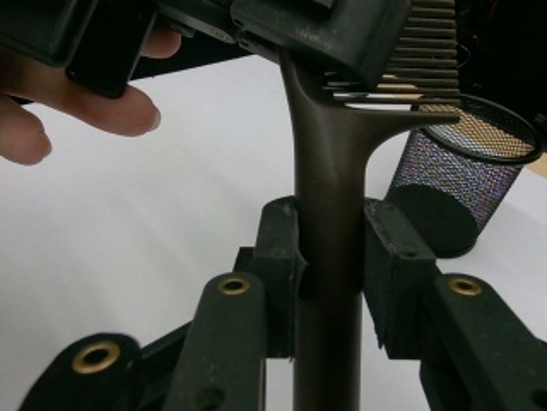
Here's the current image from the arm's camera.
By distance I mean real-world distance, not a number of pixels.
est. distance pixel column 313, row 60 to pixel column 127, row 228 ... 24.2 centimeters.
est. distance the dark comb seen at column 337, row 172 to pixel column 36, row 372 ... 21.0 centimeters.
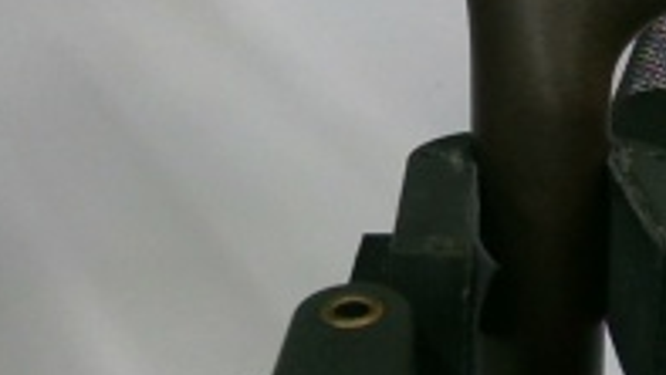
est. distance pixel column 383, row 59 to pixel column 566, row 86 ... 27.9 centimeters.
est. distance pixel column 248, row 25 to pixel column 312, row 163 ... 9.5 centimeters.
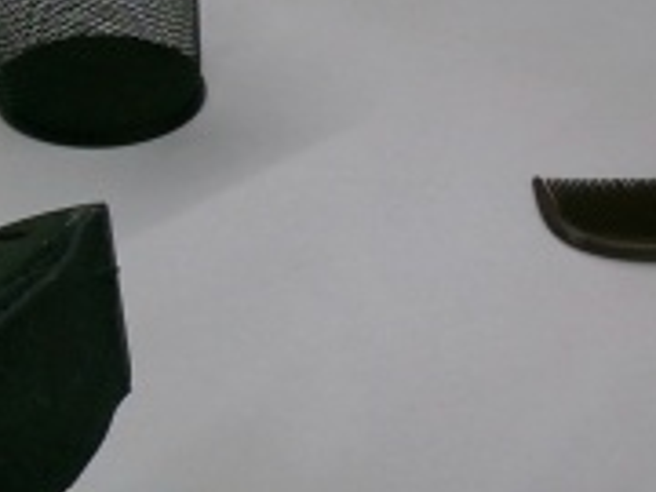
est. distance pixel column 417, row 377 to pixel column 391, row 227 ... 7.1 centimeters.
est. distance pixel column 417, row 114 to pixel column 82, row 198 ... 14.7 centimeters.
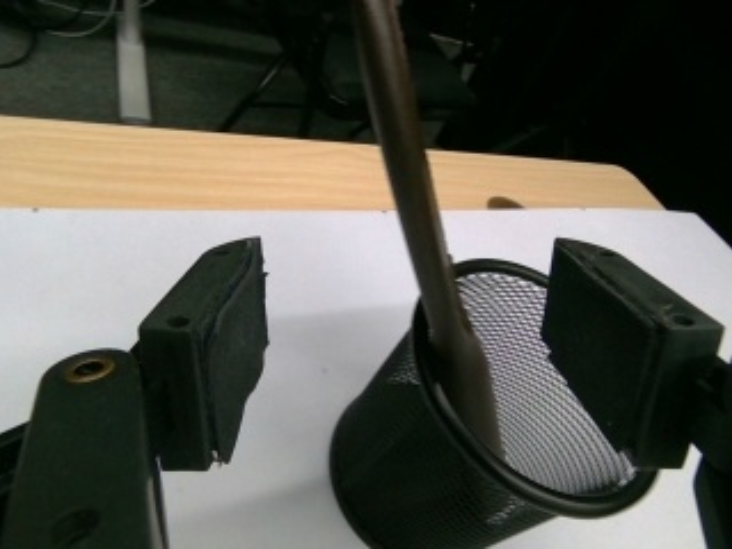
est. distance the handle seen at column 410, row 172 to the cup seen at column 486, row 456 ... 8.0 centimeters.
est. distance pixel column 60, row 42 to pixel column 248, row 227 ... 143.0 centimeters.
